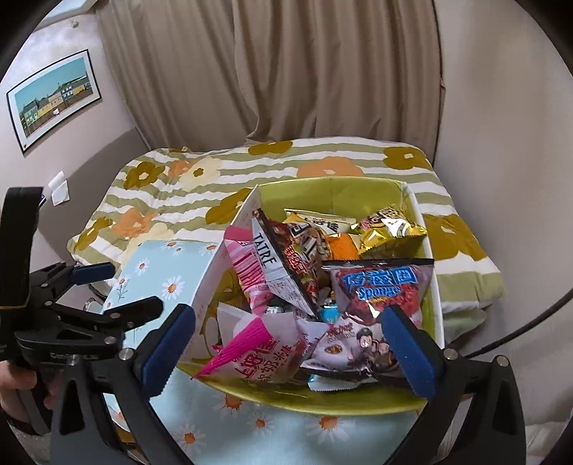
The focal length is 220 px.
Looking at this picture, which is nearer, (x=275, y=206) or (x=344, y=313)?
(x=344, y=313)

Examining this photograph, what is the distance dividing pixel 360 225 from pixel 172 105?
5.665 ft

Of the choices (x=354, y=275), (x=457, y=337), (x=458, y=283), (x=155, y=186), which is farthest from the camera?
(x=155, y=186)

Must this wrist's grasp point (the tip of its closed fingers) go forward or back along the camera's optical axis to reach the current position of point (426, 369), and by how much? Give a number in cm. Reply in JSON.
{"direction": "back", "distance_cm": 6.8}

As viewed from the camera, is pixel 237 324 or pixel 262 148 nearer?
pixel 237 324

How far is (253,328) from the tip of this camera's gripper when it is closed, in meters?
0.033

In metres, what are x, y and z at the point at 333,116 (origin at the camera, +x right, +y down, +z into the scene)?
(0.280, -0.778, 1.153)

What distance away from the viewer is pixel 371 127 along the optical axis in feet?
3.844

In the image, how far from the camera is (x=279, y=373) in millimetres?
168

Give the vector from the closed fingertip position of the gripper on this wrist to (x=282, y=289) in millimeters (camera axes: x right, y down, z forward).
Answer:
(-6, 7, 80)

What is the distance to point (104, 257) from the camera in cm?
73.2

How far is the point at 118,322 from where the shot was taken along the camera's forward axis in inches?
3.78

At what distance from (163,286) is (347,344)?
402 millimetres

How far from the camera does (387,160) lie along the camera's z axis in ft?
2.985

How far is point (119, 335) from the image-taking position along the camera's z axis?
0.085 metres

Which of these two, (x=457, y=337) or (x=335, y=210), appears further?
(x=457, y=337)

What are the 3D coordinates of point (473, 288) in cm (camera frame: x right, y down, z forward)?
(45.6, 10.7, 38.7)

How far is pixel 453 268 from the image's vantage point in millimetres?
430

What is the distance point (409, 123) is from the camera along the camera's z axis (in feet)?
3.370

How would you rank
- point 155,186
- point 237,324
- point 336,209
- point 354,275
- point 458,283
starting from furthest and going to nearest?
1. point 155,186
2. point 458,283
3. point 336,209
4. point 237,324
5. point 354,275

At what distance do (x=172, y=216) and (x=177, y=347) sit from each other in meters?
0.971

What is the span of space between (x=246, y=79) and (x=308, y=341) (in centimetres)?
130.2

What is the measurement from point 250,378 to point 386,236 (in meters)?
0.199

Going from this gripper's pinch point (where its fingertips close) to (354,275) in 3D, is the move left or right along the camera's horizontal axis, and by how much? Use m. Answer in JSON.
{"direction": "right", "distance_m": 0.053}

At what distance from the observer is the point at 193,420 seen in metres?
0.218

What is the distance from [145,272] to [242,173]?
0.756m

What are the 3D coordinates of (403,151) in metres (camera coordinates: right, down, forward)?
(0.597, -0.480, 0.943)
